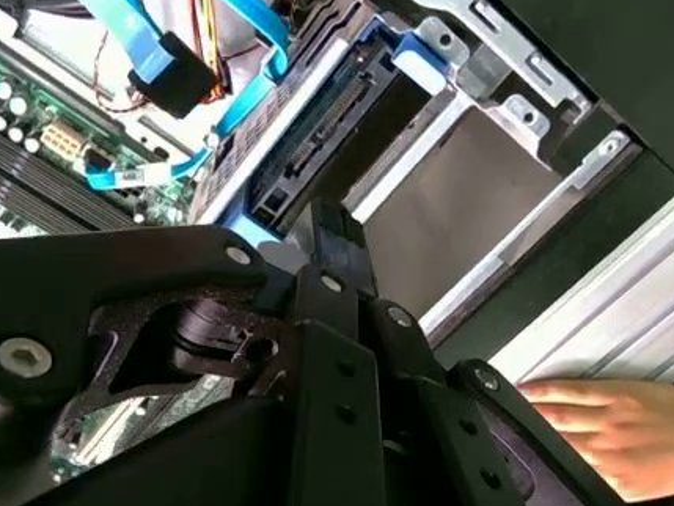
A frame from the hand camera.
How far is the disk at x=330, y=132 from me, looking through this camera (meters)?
0.195 m.

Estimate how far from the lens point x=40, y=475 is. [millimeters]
69 mm.

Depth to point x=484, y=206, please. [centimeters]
26.6 cm.

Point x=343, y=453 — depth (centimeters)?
7.6 cm.

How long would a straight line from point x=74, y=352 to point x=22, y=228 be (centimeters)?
30.6 cm.

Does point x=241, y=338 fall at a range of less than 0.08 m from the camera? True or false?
False.

